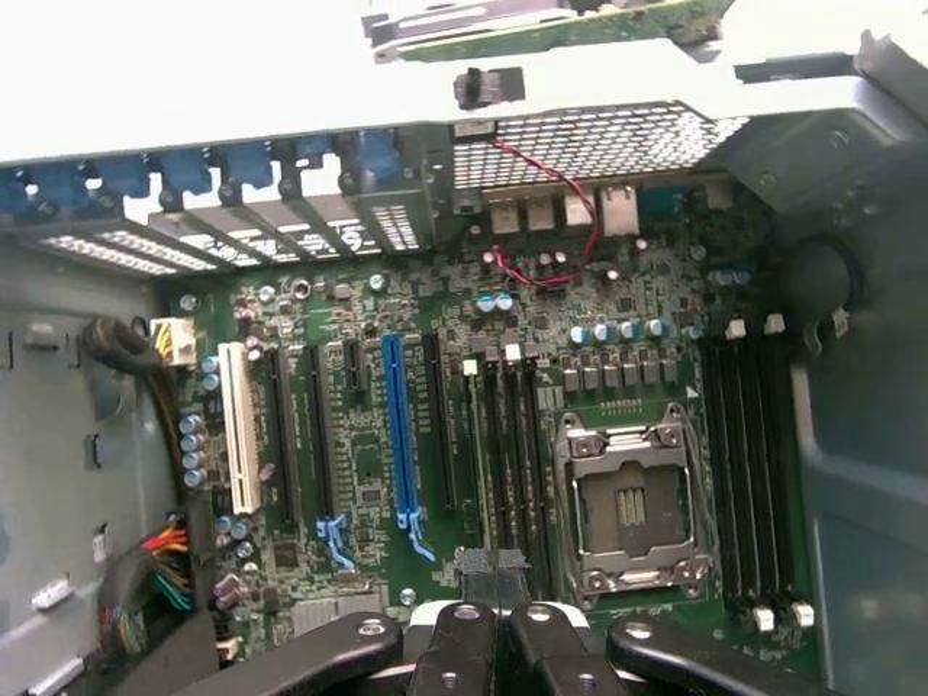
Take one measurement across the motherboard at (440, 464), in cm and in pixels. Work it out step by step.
Real size ≈ 31.9 cm
Edge pixels: (193, 493), (788, 425)
Apparent size = √((788 - 193)² + (493 - 425)²) = 599 px
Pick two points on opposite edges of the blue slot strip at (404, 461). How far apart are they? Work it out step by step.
Real size ≈ 11.1 cm
Edge pixels: (385, 335), (418, 553)
Apparent size = √((418 - 385)² + (553 - 335)²) = 220 px
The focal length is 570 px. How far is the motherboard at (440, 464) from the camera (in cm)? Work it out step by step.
Distance from the camera = focal length × real size / apparent size = 570 × 31.9 / 599 = 30.4 cm
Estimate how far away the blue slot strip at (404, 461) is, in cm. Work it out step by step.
Distance from the camera = focal length × real size / apparent size = 570 × 11.1 / 220 = 28.8 cm
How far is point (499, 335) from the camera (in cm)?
30.4
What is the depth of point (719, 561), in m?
0.301
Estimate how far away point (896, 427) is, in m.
0.238
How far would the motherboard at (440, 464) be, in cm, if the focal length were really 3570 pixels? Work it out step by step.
Distance from the camera = focal length × real size / apparent size = 3570 × 31.9 / 599 = 190.1 cm
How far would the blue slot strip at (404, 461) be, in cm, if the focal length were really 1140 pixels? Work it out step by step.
Distance from the camera = focal length × real size / apparent size = 1140 × 11.1 / 220 = 57.5 cm
